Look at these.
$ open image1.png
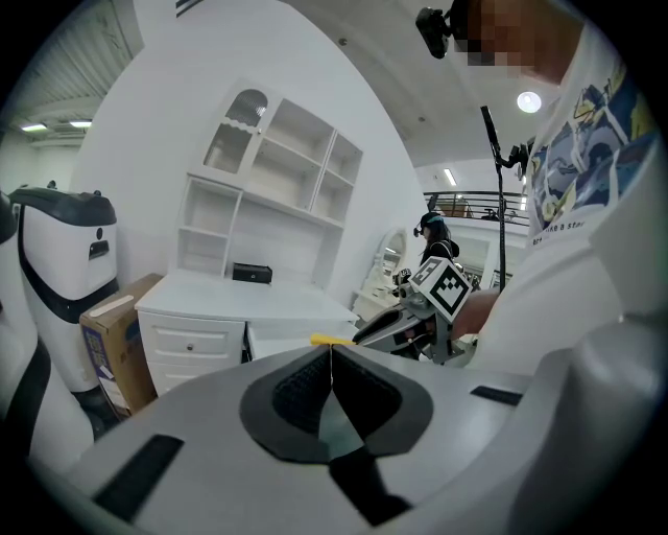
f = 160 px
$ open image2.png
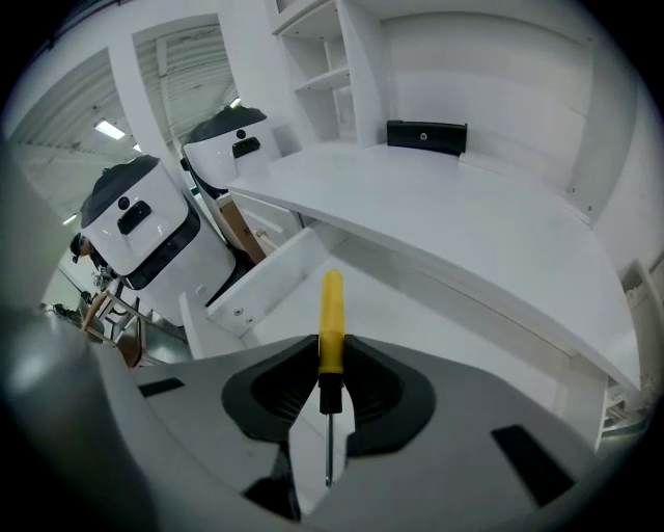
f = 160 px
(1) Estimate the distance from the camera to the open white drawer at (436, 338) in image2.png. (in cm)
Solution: about 18.0 centimeters
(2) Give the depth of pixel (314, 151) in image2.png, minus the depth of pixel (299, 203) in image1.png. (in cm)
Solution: -50.3 centimeters
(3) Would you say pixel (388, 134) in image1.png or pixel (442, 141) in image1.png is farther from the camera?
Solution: pixel (442, 141) in image1.png
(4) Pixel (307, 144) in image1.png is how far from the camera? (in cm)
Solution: about 94.6 centimeters
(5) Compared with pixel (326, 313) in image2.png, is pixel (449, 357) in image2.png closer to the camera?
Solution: no
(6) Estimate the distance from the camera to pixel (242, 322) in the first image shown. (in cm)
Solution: about 49.0 centimeters
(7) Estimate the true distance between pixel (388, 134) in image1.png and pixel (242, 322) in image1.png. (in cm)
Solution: about 204.0 centimeters
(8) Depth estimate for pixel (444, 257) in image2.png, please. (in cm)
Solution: about 11.5 centimeters
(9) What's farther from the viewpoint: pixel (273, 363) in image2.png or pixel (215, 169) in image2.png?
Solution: pixel (215, 169) in image2.png
